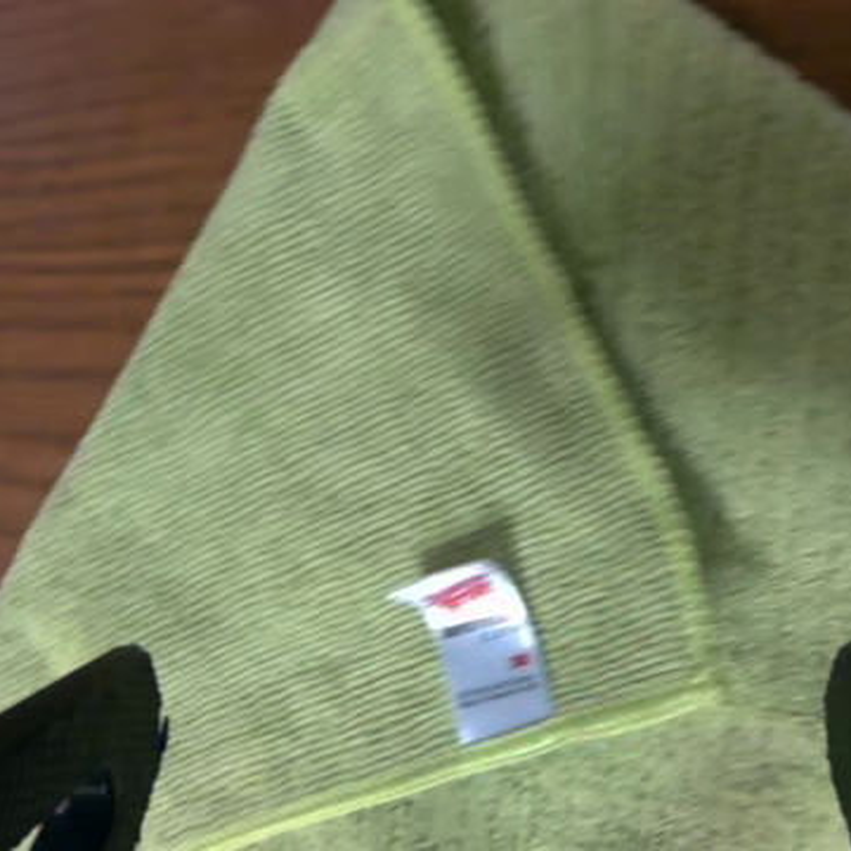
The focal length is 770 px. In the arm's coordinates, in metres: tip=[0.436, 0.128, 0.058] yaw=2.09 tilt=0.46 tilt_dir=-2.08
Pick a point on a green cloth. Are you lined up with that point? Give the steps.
Green cloth: at (592, 329)
Where the gripper would land: (564, 574)
Offset right in the image ~ 0.005 m
Offset up in the image ~ 0.051 m
Image right, in the arm's axes = (cos(yaw), sin(yaw)) = (cos(2.09), sin(2.09)) = (-0.496, 0.868)
Image up, in the arm's axes = (-sin(yaw), cos(yaw)) = (-0.868, -0.496)
Move = offset right * image right + offset up * image up = 0.005 * (-0.496, 0.868) + 0.051 * (-0.868, -0.496) = (-0.047, -0.021) m
New position = tip + move = (0.436, 0.128) + (-0.047, -0.021) = (0.389, 0.107) m
Distance to move = sqrt((-0.047)**2 + (-0.021)**2) = 0.051 m
Lined up (within 0.02 m)? 0.051 >= 0.02, so no
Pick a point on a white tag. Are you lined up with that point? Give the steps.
White tag: at (466, 599)
Where the gripper would land: (564, 574)
Offset right in the image ~ -0.021 m
Offset up in the image ~ -0.006 m
Image right, in the arm's axes = (cos(yaw), sin(yaw)) = (cos(2.09), sin(2.09)) = (-0.496, 0.868)
Image up, in the arm's axes = (-sin(yaw), cos(yaw)) = (-0.868, -0.496)
Move = offset right * image right + offset up * image up = -0.021 * (-0.496, 0.868) + (-0.006) * (-0.868, -0.496) = (0.016, -0.015) m
New position = tip + move = (0.436, 0.128) + (0.016, -0.015) = (0.452, 0.113) m
Distance to move = sqrt(0.016**2 + (-0.015)**2) = 0.022 m
Lined up (within 0.02 m)? 0.022 >= 0.02, so no
